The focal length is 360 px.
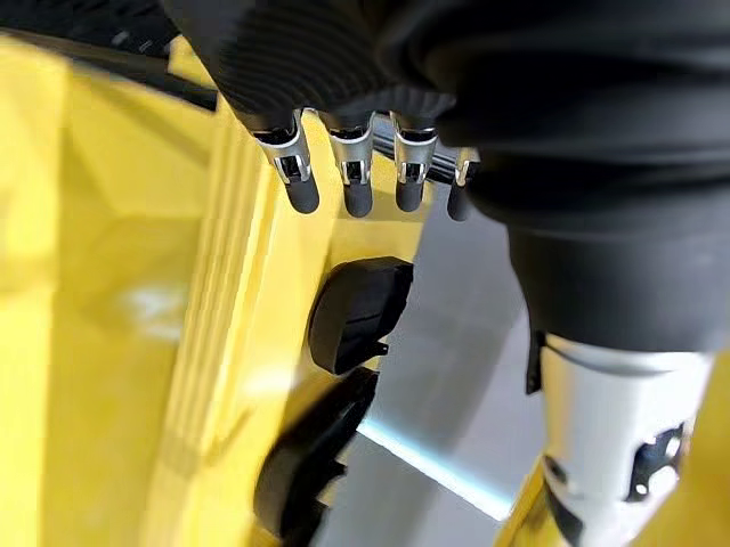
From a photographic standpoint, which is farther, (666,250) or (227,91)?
(227,91)

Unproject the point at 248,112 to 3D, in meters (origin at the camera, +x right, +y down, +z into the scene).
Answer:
(-0.034, -0.050, 0.099)

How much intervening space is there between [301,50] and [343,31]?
0.011 m

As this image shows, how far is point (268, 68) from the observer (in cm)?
7.9

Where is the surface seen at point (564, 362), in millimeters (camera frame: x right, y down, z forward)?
(38, 13, 72)

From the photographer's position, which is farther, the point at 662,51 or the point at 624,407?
the point at 624,407

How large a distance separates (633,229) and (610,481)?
54mm

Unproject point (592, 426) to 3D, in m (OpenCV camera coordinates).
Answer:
(0.043, 0.026, 0.072)

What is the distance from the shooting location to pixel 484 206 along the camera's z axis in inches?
2.61

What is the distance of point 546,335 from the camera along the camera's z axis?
0.073 metres

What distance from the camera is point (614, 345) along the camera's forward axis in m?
0.064

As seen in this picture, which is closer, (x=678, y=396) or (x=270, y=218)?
(x=678, y=396)

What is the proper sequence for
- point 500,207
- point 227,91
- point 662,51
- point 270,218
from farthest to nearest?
point 270,218, point 227,91, point 500,207, point 662,51

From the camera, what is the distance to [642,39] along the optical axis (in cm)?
4.1

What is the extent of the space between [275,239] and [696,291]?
245 millimetres

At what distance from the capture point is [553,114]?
0.160ft

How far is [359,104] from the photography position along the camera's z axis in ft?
0.280

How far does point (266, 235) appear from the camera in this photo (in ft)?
0.842

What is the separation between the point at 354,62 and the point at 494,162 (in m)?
0.035

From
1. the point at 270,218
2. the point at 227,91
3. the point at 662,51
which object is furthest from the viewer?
the point at 270,218

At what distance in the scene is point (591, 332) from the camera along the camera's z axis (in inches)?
2.55

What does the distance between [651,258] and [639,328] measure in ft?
0.042
